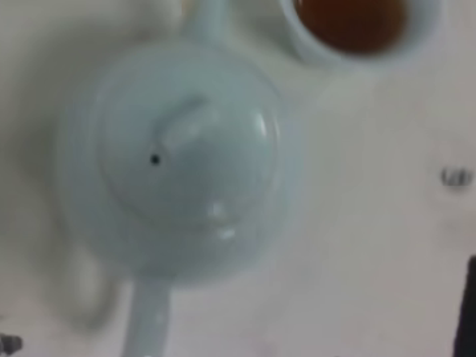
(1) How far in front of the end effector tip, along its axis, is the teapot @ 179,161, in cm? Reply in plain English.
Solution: Along the tool axis, the teapot @ 179,161 sits beyond the tool tip by 8.0 centimeters.
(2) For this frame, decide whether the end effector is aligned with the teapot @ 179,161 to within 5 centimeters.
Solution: Yes.
